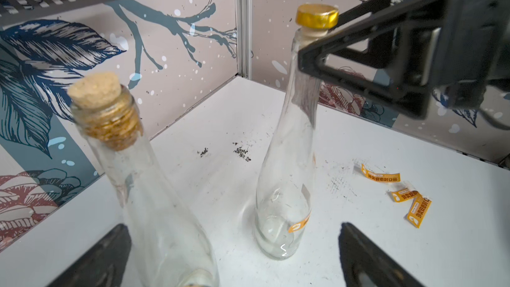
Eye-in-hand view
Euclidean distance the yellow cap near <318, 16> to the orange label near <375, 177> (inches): 17
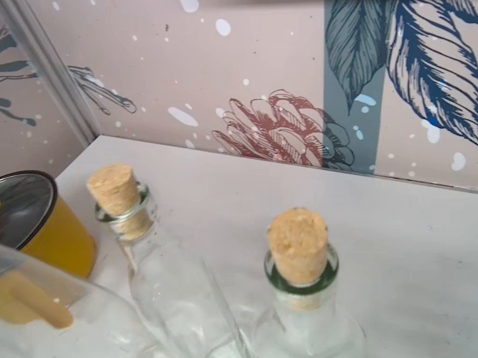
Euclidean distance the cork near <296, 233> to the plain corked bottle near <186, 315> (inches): 5
